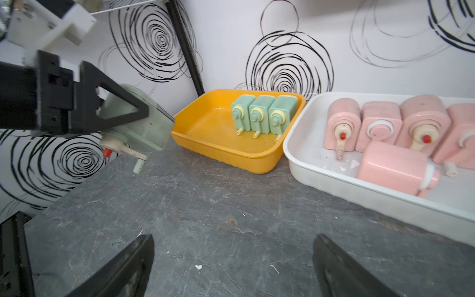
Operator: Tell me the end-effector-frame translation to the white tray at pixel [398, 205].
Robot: 21.2 centimetres to the right / 6.9 centimetres down / 9.8 centimetres forward
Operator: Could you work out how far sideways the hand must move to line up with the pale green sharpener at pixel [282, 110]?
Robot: 11.4 centimetres to the right
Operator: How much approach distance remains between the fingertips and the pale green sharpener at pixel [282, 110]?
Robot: About 31.8 centimetres
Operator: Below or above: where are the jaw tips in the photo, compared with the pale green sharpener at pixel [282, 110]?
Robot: Below
